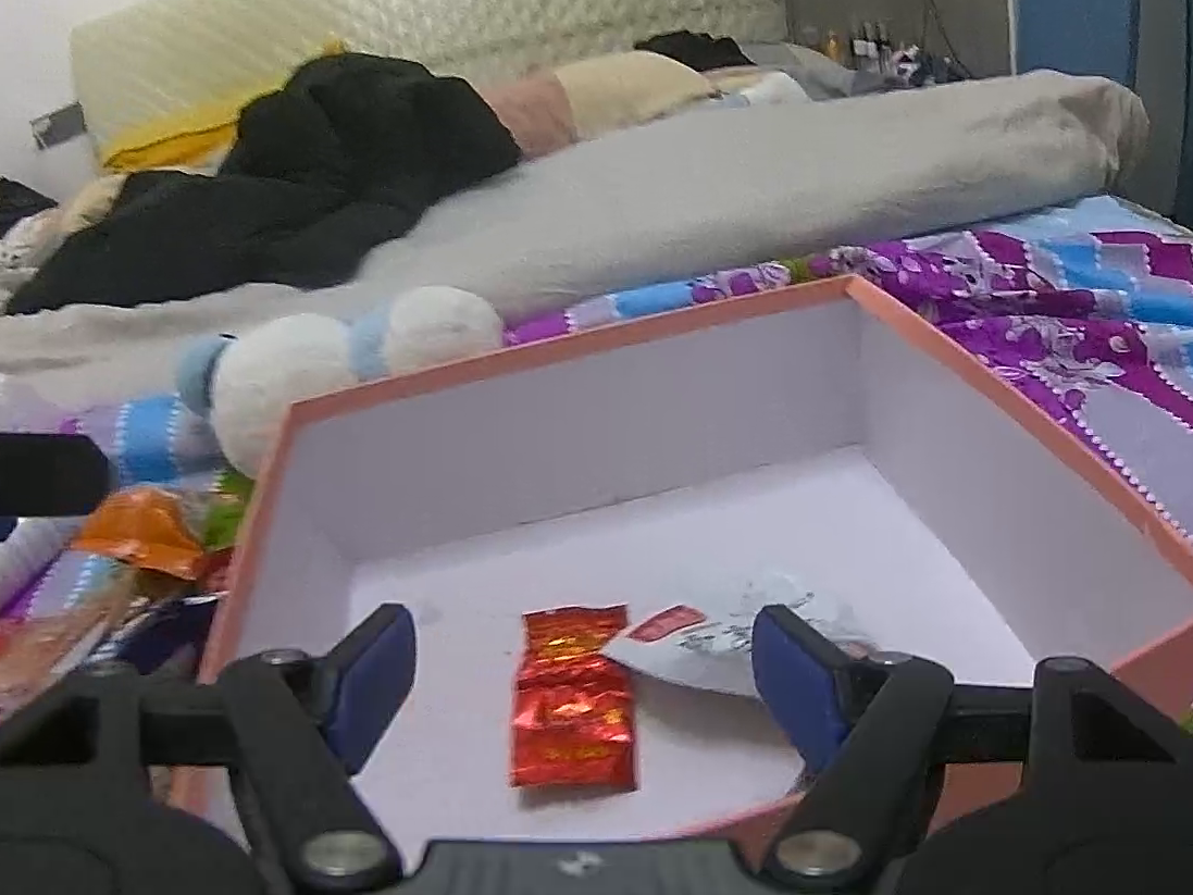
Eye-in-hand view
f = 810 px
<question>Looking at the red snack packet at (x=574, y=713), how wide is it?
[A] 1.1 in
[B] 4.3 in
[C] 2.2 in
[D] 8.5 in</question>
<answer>[C]</answer>
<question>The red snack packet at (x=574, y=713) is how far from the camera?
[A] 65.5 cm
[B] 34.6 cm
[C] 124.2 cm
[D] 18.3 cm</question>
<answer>[B]</answer>
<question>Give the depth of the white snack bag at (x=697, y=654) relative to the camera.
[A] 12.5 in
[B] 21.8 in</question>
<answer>[A]</answer>
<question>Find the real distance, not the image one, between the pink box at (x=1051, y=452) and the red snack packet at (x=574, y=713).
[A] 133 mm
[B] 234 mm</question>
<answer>[B]</answer>
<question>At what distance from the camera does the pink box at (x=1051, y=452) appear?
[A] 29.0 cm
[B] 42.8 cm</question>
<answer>[A]</answer>
